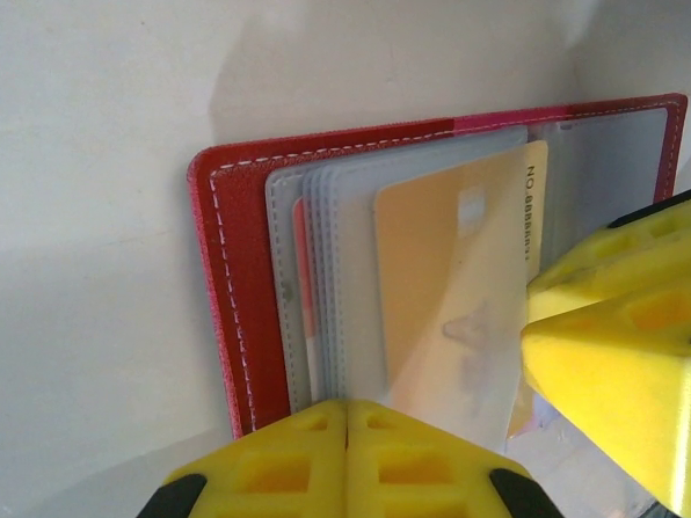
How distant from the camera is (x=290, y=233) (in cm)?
7.9

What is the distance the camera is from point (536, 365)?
0.341 feet

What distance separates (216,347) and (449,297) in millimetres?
52

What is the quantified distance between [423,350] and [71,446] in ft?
0.230

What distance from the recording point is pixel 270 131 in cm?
8.0

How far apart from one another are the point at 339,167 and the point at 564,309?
7.4 cm

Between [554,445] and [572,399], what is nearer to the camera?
[572,399]

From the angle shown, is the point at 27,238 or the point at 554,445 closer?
the point at 27,238

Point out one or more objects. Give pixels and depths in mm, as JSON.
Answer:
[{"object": "reddish-orange card", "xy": [305, 269], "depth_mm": 82}]

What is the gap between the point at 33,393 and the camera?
7.0 cm

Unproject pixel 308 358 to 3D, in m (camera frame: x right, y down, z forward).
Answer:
(-0.007, 0.019, 0.088)

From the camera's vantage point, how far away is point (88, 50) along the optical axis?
6.2 centimetres

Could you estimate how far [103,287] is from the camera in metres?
0.071

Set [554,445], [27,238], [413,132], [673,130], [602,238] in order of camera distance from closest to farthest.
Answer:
[27,238] → [413,132] → [602,238] → [673,130] → [554,445]

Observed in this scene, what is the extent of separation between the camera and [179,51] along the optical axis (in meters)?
0.068

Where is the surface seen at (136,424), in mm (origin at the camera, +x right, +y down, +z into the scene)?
(-37, 30, 81)

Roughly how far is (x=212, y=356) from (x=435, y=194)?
0.177ft

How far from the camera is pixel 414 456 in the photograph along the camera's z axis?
2.80 inches
